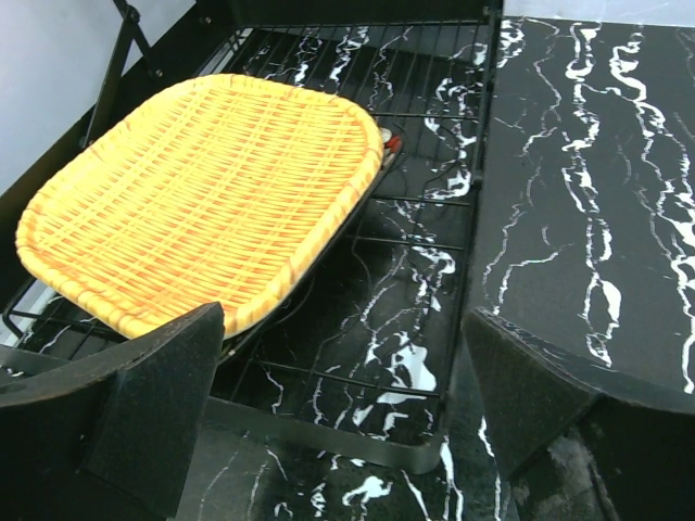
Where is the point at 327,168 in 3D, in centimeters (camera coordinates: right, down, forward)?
(-1.3, -5.7, 25.4)

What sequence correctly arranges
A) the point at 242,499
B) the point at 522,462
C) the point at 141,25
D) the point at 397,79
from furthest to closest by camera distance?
the point at 397,79
the point at 141,25
the point at 242,499
the point at 522,462

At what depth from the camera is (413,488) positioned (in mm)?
200

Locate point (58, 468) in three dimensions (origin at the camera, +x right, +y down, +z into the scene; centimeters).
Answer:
(-4.4, 3.1, 6.4)

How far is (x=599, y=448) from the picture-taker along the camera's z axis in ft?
0.240

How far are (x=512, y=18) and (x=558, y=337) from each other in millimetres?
369

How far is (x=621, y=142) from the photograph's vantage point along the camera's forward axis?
1.072 ft

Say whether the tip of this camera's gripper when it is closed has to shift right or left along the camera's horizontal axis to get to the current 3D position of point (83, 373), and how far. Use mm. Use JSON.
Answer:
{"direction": "left", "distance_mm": 50}

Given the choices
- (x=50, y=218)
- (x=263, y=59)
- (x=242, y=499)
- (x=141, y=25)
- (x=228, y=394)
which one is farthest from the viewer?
(x=263, y=59)

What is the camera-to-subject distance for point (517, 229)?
0.285 metres

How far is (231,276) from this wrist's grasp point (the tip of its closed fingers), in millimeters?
92

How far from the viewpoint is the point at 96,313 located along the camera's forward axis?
212 mm

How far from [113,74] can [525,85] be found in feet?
1.117

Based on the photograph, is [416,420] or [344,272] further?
[344,272]

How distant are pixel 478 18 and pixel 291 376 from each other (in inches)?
14.96

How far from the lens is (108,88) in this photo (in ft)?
1.022

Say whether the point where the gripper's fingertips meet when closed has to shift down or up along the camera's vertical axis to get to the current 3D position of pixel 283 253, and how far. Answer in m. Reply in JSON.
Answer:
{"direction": "up", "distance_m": 0.025}

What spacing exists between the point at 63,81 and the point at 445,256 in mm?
298

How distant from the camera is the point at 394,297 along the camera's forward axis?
0.855 ft

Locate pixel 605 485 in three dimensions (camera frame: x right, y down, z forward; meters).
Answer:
(0.044, 0.038, 0.072)

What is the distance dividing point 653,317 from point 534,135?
16.7 centimetres

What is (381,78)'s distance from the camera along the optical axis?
395mm

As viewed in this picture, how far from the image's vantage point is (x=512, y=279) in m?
0.263

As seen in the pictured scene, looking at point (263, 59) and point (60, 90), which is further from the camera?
point (263, 59)

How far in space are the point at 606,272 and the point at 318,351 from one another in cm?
18.4

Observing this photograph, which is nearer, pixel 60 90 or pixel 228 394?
pixel 228 394

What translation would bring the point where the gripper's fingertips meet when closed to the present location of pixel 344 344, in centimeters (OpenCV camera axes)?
(-0.1, 2.7, 9.6)
